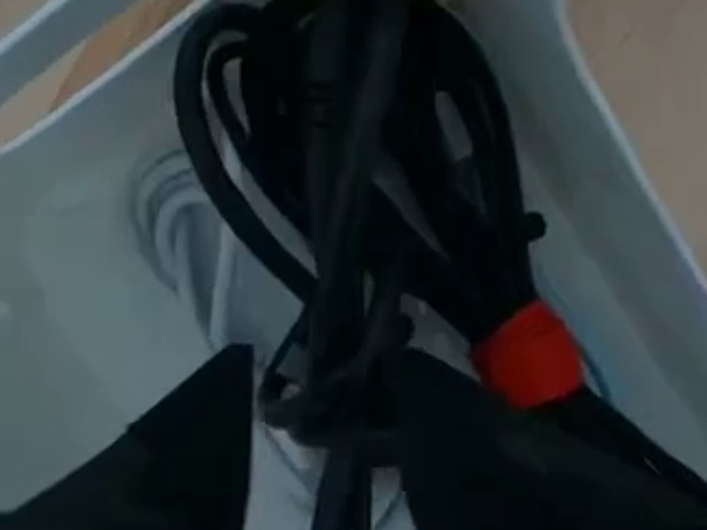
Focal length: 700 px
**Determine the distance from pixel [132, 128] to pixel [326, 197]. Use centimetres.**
7.2 centimetres

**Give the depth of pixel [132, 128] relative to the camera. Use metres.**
0.173 metres

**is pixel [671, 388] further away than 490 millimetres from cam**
No

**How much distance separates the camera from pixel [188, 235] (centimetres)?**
17.9 centimetres

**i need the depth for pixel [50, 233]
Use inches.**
7.0 inches

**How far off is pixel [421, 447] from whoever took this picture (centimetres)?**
9.3 centimetres

